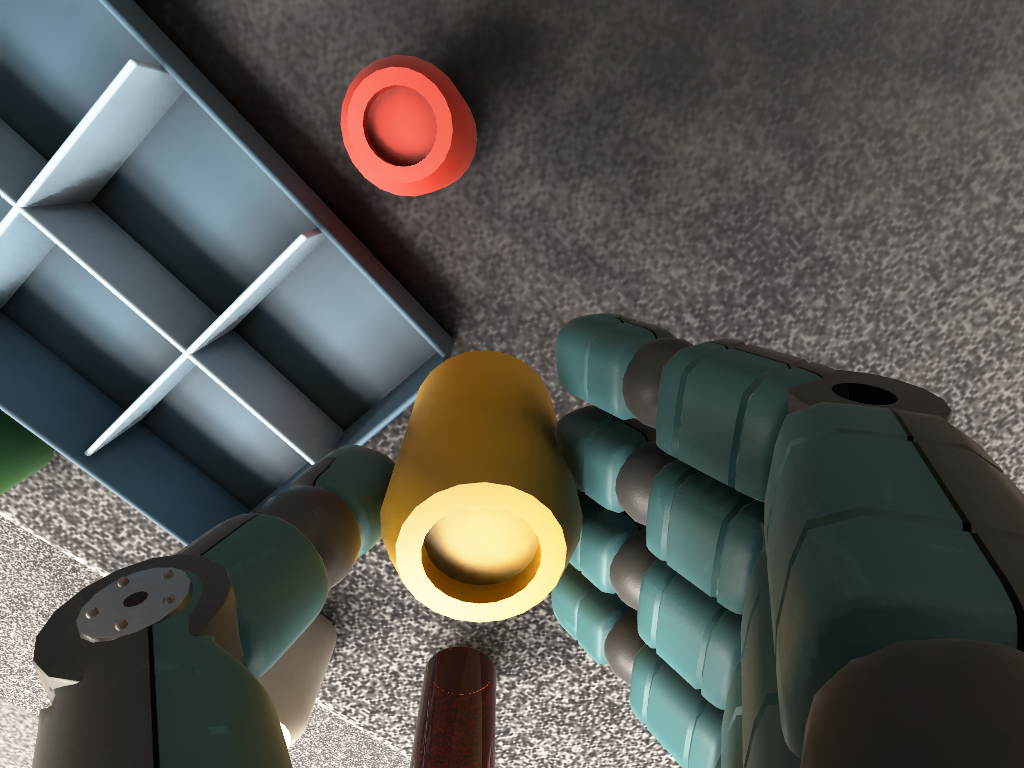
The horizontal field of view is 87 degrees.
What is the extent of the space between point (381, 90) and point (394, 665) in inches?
16.88

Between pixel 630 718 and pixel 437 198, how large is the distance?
464 millimetres

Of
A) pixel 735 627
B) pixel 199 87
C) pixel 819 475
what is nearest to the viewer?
pixel 819 475

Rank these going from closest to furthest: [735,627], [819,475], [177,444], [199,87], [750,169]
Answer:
1. [819,475]
2. [735,627]
3. [199,87]
4. [750,169]
5. [177,444]

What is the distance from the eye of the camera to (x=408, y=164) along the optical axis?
236mm

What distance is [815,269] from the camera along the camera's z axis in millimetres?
334

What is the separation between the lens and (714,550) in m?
0.114

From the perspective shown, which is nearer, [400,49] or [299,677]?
[400,49]

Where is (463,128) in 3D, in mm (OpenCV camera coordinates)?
(-21, -110, 233)

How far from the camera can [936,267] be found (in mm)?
335

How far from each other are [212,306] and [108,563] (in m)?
0.235

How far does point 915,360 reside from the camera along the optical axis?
35.8 cm

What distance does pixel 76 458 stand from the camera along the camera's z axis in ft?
1.021

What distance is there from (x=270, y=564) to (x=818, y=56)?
13.84 inches

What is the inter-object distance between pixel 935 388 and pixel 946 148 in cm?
15.3

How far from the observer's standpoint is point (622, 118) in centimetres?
30.1

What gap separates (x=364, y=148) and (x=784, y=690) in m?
0.233

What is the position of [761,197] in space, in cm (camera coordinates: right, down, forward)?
(14.6, -10.9, 31.8)

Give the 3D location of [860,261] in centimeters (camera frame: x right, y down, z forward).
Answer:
(21.4, -7.5, 33.3)

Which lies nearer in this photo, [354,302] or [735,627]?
[735,627]

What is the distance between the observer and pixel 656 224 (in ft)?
1.059

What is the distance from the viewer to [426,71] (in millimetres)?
221

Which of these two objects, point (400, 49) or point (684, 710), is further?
point (400, 49)
